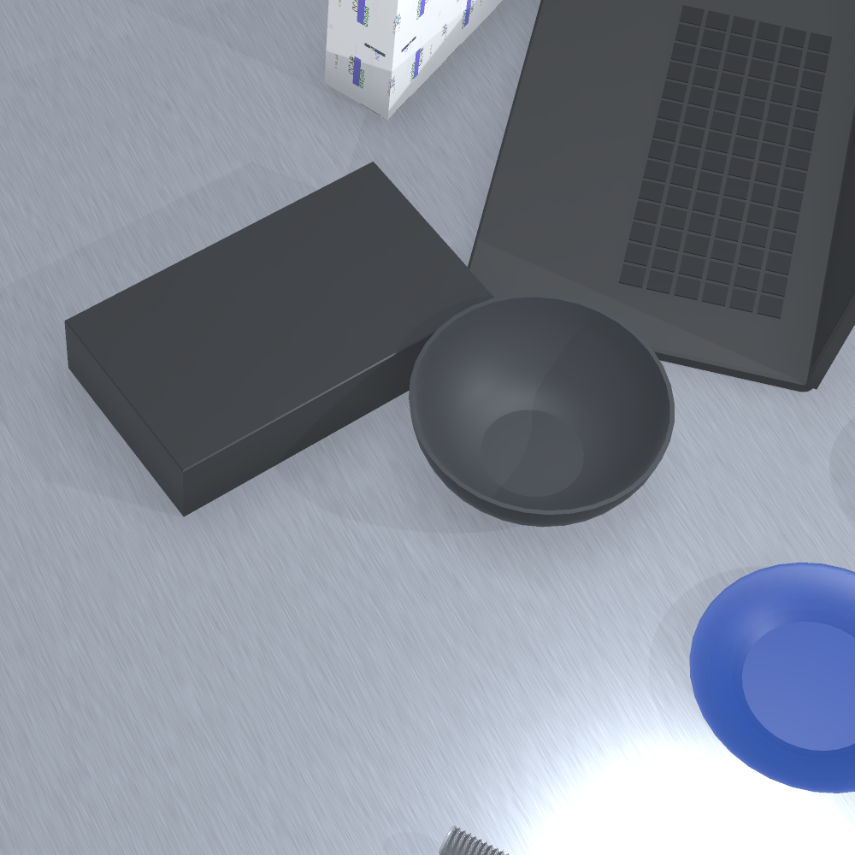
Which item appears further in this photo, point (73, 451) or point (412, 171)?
point (412, 171)

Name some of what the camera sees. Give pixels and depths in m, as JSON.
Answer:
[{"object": "laptop", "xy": [686, 178], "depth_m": 1.770}, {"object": "box", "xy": [270, 335], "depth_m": 1.620}]

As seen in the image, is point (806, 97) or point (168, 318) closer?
point (168, 318)

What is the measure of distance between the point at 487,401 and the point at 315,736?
26.6 centimetres

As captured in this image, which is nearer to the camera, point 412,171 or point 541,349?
point 541,349

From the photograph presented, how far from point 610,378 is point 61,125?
1.418 ft

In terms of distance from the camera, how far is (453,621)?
157.6 centimetres

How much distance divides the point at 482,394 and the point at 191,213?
0.247 meters

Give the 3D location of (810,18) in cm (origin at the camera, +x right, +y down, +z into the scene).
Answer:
(28.0, -30.0, 186.4)

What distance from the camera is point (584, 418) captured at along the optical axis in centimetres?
166.0

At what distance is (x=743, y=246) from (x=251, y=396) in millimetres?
373

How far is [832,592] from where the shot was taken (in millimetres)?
1592

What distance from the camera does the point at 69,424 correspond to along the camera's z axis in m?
1.637

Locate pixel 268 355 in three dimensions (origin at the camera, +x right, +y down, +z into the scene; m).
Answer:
(-0.101, -0.046, 1.612)

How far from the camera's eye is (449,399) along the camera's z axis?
5.391 ft

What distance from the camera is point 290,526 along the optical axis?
1606 millimetres

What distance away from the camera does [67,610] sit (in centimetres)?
156.2

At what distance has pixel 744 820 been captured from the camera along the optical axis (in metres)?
1.515
